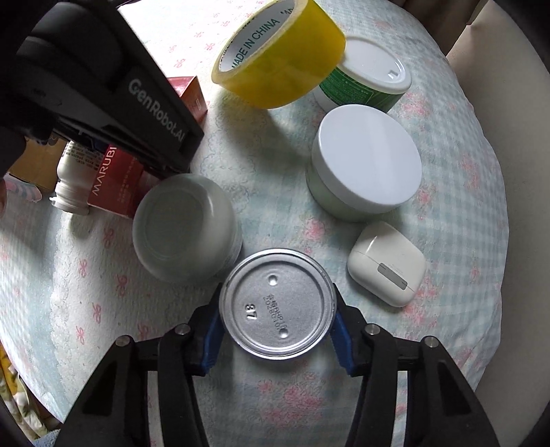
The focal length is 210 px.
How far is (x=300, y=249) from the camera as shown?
13.2 cm

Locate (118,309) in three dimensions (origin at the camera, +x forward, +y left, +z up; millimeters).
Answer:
(115, 114, -54)

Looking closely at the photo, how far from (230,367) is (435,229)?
0.185m

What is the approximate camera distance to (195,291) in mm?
123

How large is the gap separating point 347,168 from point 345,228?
47mm

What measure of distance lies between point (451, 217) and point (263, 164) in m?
0.169

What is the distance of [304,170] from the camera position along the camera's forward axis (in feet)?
0.459

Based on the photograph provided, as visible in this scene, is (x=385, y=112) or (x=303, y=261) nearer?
(x=303, y=261)

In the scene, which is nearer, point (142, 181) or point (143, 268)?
point (142, 181)

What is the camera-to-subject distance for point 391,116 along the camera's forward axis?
0.485 ft

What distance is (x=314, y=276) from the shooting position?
0.310 feet

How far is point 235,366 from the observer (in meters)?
0.114

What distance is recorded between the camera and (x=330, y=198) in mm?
118

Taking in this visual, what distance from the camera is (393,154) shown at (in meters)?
0.102

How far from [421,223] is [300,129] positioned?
11.9cm

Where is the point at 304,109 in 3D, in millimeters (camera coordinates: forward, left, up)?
(145, -23, 99)

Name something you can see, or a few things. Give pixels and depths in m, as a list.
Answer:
- white earbud case (387,263): 0.115 m
- frosted jar (186,227): 0.088 m
- white-lidded jar (364,162): 0.100 m
- metal can (277,304): 0.092 m
- green-labelled tub (364,86): 0.101 m

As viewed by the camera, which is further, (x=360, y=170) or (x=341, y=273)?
(x=341, y=273)
